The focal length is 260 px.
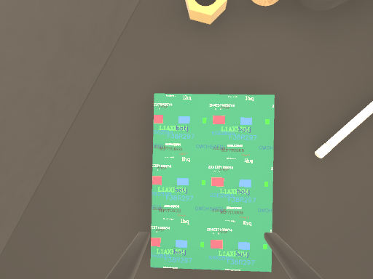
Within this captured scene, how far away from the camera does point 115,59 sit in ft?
0.927

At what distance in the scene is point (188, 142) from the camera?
0.259 meters

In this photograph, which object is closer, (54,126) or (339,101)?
(339,101)

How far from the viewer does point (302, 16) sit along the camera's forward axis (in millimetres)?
276

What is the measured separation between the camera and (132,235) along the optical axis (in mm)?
280

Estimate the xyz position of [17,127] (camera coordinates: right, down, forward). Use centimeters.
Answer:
(-50.0, -3.5, 77.6)

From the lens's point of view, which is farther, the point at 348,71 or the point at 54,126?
the point at 54,126

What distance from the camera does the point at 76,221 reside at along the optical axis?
0.283m

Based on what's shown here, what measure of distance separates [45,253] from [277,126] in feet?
0.929

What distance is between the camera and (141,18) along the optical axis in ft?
0.925

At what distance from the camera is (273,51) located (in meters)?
0.277

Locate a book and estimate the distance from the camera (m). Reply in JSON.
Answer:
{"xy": [212, 182], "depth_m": 0.258}

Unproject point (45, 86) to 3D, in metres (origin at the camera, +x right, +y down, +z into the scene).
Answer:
(-0.429, -0.162, 0.804)

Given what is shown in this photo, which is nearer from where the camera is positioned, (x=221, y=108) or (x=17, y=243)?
(x=221, y=108)

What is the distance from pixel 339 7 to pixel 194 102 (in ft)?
0.601

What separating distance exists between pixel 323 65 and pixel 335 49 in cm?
2.1

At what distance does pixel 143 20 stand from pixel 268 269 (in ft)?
0.936

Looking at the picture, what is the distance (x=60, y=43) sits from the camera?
761mm
